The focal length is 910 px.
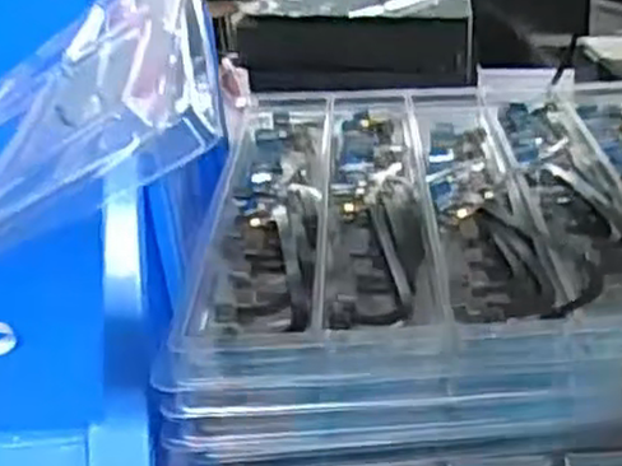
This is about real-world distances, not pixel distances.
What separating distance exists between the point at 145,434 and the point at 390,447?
0.263ft

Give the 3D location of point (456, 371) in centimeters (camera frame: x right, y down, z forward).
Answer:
(4.9, 4.6, 29.5)

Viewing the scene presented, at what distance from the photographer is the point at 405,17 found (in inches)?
25.20

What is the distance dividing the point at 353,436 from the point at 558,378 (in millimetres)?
73

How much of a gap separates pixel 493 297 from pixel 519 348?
2.2cm

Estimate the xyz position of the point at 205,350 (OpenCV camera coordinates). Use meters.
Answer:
(-0.031, 0.037, 0.285)

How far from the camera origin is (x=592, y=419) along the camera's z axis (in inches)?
11.75

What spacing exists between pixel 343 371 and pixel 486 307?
0.052 m

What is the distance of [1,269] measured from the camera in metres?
0.470

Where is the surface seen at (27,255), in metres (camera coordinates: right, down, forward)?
(-0.134, 0.013, 0.478)

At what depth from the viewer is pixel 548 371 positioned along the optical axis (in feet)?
0.940

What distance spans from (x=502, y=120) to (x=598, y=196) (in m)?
0.116

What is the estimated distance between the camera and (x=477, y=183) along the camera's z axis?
0.389 m

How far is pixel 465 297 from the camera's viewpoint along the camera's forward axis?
0.997 feet

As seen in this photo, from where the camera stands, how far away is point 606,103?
19.05 inches

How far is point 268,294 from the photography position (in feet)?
1.048

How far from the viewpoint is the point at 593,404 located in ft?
0.975
